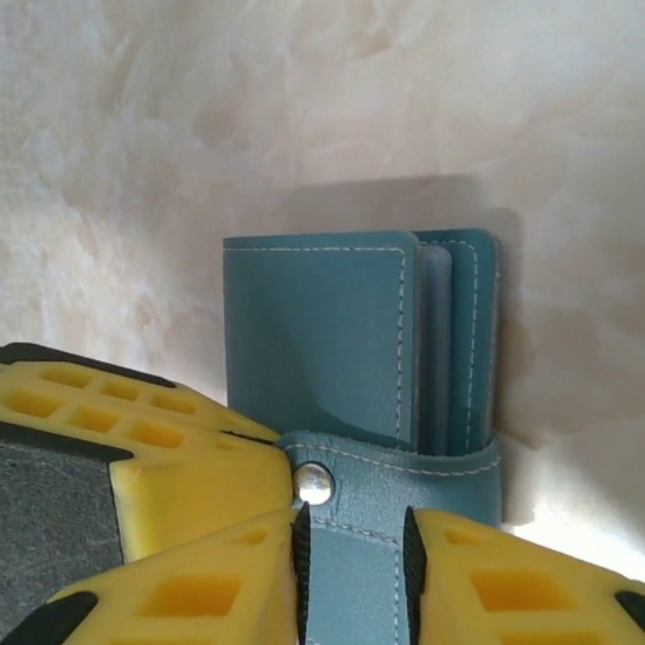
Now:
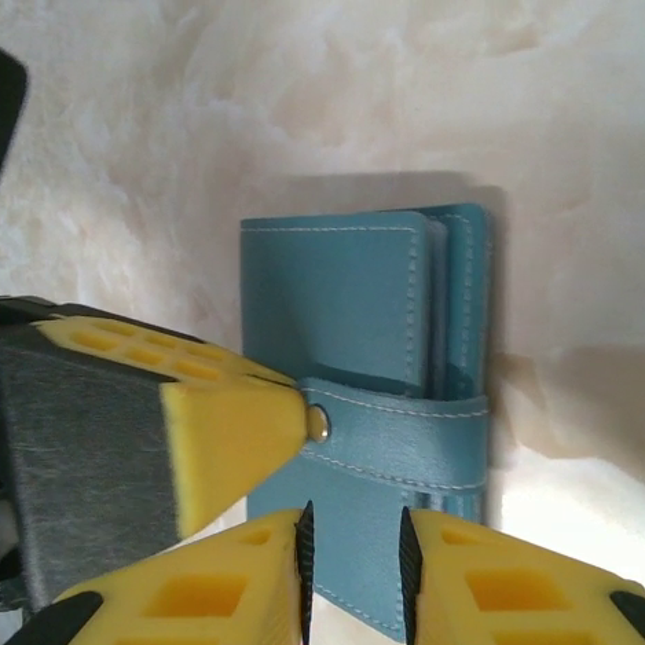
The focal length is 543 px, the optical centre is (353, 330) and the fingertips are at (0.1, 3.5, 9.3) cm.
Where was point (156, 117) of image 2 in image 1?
[100, 140]
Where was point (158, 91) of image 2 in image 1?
[102, 116]
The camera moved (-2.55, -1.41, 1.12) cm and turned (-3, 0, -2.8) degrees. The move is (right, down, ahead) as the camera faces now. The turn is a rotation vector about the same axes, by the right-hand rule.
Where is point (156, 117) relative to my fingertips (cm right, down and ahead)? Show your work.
Match in image 1: (100, 140)
Lens distortion: small
Corrected for the turn = (100, 140) rotated by (3, 0, 2.8) degrees = (105, 95)
Shift in x = 105 - 156 = -51 px
Pixels from centre = 105 - 353 = -248 px
Depth = (focal length · move right - pixels from centre · move ahead) / shift = (543 · (-2.55) - (-248) · 1.12) / (-51) = (-1384.65 - (-277.76)) / (-51) = -1106.89 / (-51) = 21.7 cm
Right of the camera = (x - centre x) · depth / focal length = (156 - 353) · 21.7 / 543 = -7.9 cm
Down from the camera = (y - centre y) · depth / focal length = (117 - 330) · 21.7 / 543 = -8.5 cm
From the fingertips = (right, down, depth) - fingertips = (-7.9, -8.5, 21.7) - (0.1, 3.5, 9.3) = (-8.0, -12.0, 12.4) cm
Between the fingers? no
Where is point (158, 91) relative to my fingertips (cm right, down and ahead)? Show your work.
Match in image 1: (102, 116)
Lens distortion: small
Corrected for the turn = (102, 116) rotated by (3, 0, 2.8) degrees = (108, 70)
Shift in x = 108 - 158 = -50 px
Pixels from centre = 108 - 353 = -245 px
Depth = (focal length · move right - pixels from centre · move ahead) / shift = (543 · (-2.55) - (-245) · 1.12) / (-50) = (-1384.65 - (-274.4)) / (-50) = -1110.25 / (-50) = 22.2 cm
Right of the camera ≈ -8.1 cm
Down from the camera ≈ -9.9 cm
From the fingertips = (right, down, depth) - fingertips = (-8.1, -9.9, 22.2) - (0.1, 3.5, 9.3) = (-8.2, -13.4, 12.9) cm
Between the fingers? no
